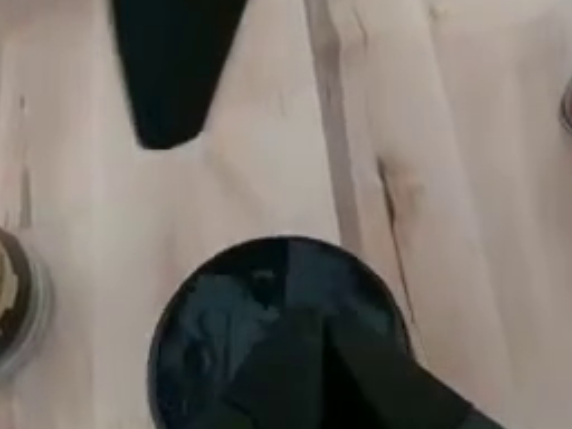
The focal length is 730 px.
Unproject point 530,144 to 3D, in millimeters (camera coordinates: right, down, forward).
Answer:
(80, -23, 241)

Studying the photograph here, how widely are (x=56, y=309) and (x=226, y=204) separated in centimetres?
7.2

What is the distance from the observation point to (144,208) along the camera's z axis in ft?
0.867

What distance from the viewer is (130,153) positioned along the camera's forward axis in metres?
0.275

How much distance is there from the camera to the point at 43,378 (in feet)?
0.807

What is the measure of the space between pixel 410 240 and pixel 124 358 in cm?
10.3

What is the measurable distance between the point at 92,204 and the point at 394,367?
0.205 metres

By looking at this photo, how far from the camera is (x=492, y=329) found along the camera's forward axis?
220mm

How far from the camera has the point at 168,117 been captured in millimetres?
85

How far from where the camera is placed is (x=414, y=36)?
0.879ft

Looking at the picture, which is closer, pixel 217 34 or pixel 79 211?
pixel 217 34

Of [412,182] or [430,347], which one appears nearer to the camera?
[430,347]

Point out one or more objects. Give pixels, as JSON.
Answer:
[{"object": "black lid", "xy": [233, 329]}]

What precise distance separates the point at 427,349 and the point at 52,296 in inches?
5.24

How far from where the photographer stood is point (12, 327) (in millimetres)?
234

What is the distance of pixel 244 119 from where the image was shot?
27.0cm

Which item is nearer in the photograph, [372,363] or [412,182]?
[372,363]

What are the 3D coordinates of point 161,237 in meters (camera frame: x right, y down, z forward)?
(-0.045, 0.008, 0.257)
